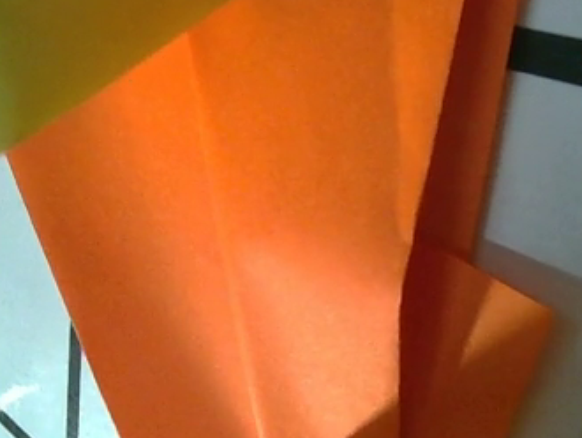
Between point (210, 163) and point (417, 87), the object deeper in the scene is point (210, 163).
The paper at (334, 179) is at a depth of 0.080 m.
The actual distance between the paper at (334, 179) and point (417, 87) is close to 0.014 m.
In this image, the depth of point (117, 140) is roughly 0.105 m.
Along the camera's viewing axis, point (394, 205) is 0.075 m out.
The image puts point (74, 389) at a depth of 0.132 m.
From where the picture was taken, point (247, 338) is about 0.093 m away.
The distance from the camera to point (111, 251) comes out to 0.111 m.
